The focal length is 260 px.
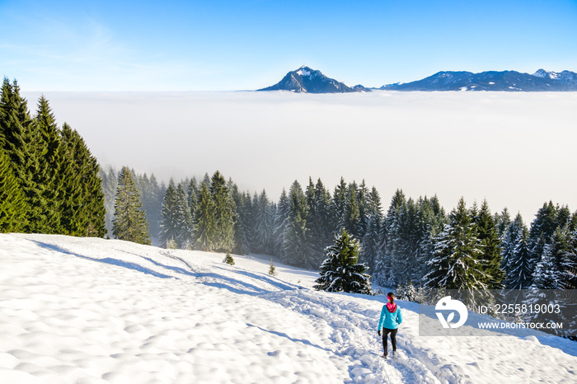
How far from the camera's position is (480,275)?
88.9ft

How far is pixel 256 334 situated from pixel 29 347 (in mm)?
5500

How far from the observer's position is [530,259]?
4175 centimetres

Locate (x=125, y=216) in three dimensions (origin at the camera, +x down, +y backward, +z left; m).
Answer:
(3.76, -40.91, 25.19)

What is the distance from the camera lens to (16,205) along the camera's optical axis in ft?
66.6

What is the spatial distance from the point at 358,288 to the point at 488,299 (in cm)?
1543

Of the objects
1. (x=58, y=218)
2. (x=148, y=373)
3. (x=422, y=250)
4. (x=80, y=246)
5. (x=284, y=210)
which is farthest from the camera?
(x=284, y=210)

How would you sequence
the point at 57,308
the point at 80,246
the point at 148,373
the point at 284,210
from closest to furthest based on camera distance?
the point at 148,373, the point at 57,308, the point at 80,246, the point at 284,210

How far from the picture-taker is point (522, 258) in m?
42.1

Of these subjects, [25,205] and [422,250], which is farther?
[422,250]

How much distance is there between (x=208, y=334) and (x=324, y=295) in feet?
32.4

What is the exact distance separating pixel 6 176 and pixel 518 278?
62.4m

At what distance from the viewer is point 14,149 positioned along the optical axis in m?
23.2

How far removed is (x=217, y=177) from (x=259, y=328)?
176 feet

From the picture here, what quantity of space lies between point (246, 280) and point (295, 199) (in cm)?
4720

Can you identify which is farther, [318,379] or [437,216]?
[437,216]

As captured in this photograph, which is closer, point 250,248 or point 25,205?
point 25,205

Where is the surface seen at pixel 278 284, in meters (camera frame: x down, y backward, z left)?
(8.08, -23.05, 0.90)

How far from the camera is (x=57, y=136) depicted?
27.0 metres

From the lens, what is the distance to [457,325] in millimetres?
14219

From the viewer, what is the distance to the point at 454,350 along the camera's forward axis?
10.4 m

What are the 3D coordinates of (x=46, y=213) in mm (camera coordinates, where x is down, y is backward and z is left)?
(2146, -25969, 23767)

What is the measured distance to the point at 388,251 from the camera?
55375 millimetres
